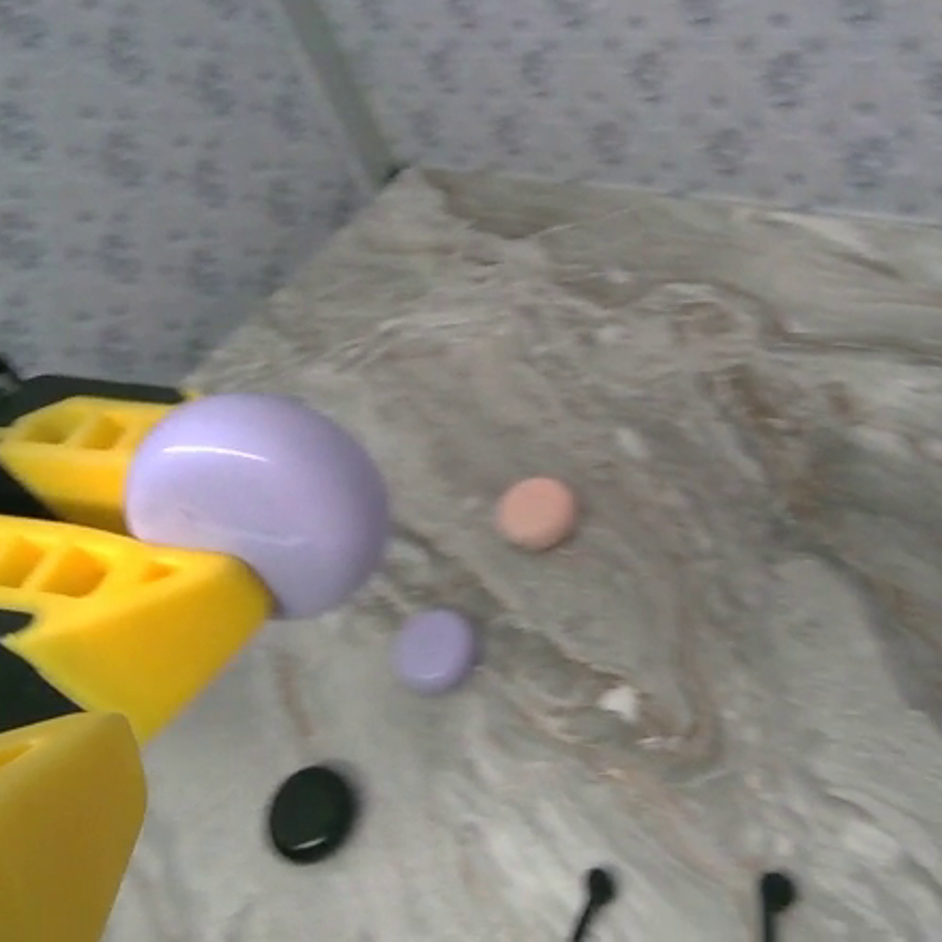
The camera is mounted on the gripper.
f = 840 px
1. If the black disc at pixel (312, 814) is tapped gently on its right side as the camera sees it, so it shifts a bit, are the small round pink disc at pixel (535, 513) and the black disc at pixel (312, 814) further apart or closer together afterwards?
further apart
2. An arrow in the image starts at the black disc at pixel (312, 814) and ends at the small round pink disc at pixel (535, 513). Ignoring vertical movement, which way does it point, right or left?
right
